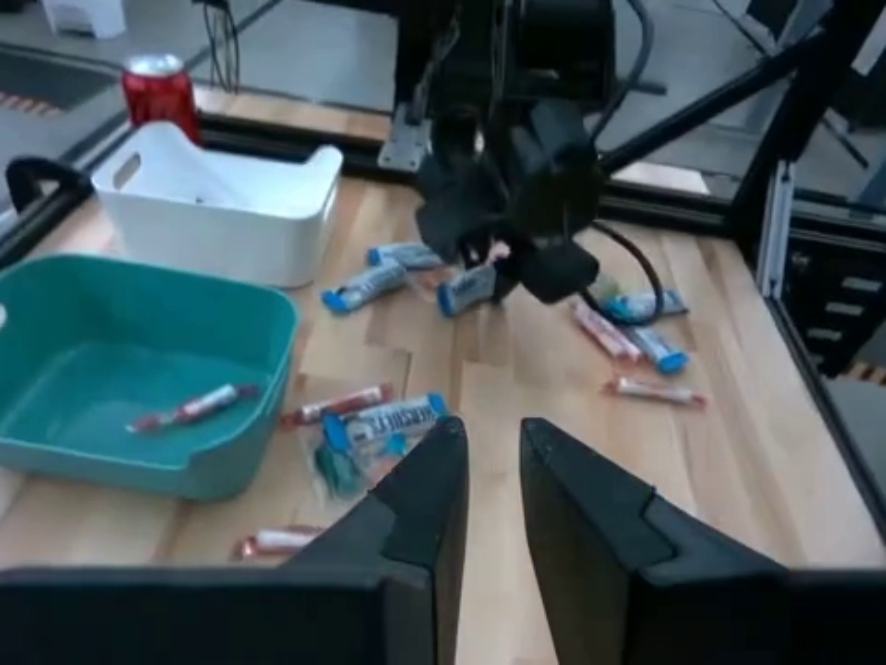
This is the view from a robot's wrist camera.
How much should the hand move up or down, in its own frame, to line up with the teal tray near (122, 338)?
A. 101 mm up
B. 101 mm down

B. 101 mm down

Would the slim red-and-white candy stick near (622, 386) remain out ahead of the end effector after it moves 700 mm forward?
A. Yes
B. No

B. No

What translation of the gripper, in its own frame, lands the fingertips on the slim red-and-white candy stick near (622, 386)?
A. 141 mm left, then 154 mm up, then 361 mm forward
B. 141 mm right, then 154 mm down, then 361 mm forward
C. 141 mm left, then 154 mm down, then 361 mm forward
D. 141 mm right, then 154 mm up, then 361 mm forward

B. 141 mm right, then 154 mm down, then 361 mm forward

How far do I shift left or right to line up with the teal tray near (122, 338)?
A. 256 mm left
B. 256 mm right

A. 256 mm left

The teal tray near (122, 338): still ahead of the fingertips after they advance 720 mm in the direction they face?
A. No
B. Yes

A. No

